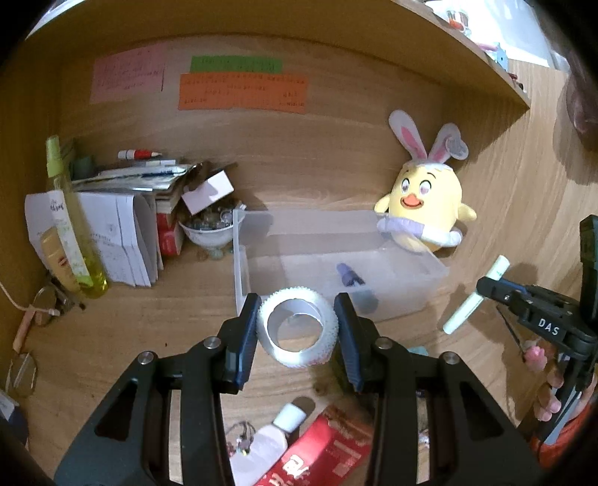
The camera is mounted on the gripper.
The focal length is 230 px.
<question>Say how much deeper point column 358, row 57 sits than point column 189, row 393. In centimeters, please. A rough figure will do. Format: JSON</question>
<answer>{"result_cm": 25}</answer>
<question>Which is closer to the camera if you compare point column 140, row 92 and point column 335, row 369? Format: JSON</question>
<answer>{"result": "point column 335, row 369"}</answer>
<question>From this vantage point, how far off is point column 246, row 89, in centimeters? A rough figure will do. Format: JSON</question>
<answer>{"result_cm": 30}</answer>
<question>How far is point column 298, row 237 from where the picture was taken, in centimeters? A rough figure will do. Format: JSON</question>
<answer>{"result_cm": 35}</answer>
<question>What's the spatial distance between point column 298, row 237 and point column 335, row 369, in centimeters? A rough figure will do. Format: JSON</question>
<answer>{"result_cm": 20}</answer>
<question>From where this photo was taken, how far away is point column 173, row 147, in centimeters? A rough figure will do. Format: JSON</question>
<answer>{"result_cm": 31}</answer>
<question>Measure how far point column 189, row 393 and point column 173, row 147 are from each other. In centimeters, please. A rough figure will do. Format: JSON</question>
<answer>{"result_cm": 37}</answer>
